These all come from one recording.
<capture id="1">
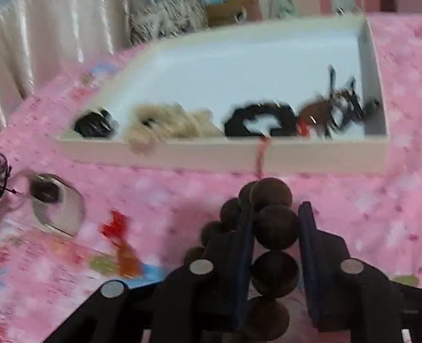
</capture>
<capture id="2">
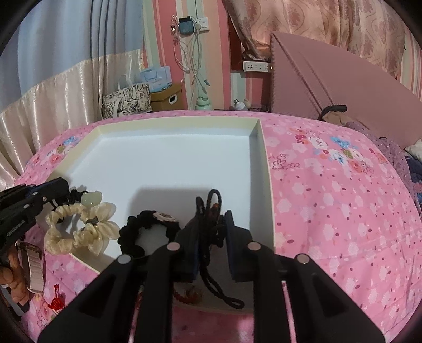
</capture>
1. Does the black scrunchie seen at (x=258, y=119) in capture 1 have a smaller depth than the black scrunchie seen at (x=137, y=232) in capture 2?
no
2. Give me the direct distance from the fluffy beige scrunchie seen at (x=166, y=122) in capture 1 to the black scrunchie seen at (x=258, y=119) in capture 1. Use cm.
8.1
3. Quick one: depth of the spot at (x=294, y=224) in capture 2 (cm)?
13.2
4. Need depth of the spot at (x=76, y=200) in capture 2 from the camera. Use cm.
16.5
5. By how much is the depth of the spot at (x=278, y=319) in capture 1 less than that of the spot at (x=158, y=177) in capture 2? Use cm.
10.2
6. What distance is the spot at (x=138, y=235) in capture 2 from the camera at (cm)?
13.6
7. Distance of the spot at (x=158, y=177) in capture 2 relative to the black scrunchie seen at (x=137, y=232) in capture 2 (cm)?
8.4
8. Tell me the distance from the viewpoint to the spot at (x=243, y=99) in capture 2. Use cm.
89.9
